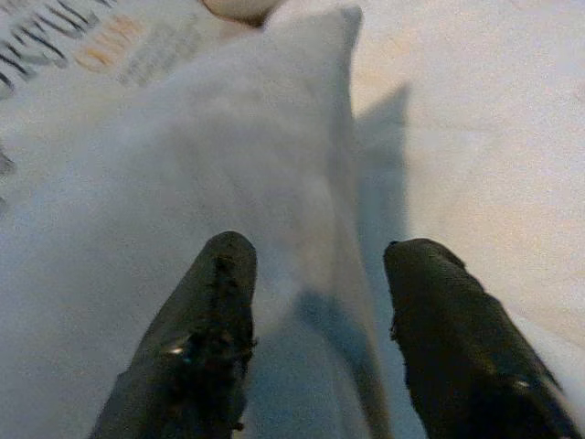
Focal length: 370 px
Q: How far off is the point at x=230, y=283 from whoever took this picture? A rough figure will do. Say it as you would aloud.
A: seven centimetres
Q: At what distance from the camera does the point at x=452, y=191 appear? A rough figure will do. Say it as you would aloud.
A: twenty-one centimetres
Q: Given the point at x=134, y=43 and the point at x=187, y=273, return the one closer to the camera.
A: the point at x=187, y=273
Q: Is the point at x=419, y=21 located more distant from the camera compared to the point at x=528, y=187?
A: yes
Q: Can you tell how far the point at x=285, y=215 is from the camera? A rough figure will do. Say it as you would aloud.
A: sixteen centimetres
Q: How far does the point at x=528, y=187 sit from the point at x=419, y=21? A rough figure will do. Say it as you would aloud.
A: twenty-three centimetres
